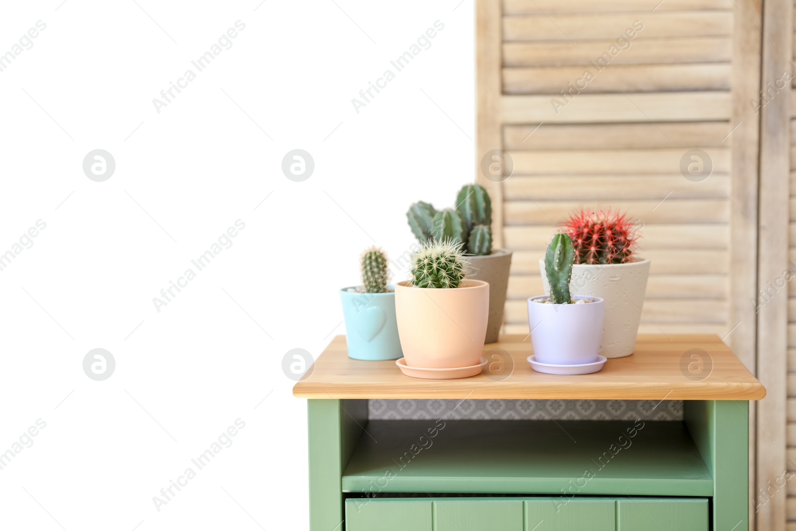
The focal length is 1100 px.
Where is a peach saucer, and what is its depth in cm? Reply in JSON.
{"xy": [440, 371], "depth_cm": 115.4}
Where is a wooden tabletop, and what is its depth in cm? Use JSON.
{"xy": [525, 382], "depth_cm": 113.2}
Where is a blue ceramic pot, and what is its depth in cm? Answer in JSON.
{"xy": [371, 325], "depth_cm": 124.0}
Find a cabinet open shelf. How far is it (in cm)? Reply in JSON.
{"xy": [529, 458], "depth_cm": 122.0}
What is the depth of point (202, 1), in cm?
153.6
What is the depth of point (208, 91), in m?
1.539
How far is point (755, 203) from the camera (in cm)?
150.5
